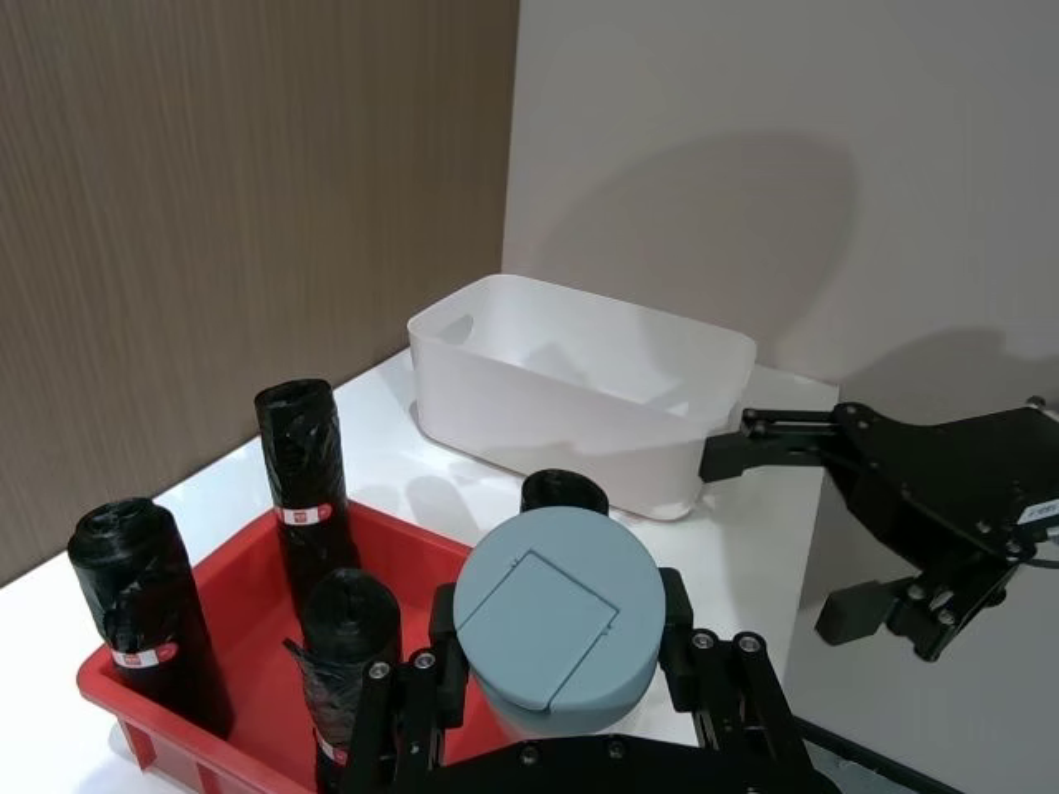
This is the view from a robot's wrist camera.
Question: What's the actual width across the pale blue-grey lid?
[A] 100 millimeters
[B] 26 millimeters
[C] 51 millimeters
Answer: C

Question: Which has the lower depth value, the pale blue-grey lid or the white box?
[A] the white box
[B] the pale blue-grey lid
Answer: B

